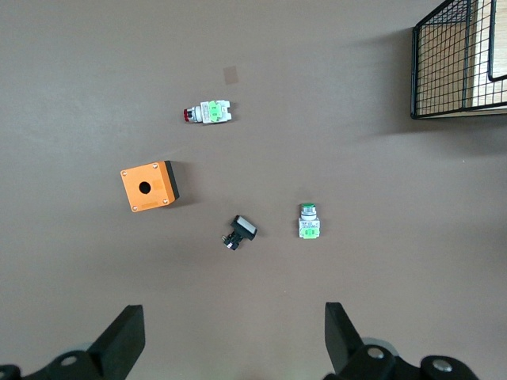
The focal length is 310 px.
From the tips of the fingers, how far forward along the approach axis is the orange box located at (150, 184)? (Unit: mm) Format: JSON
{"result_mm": 371}
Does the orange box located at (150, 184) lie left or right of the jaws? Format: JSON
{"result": "left"}
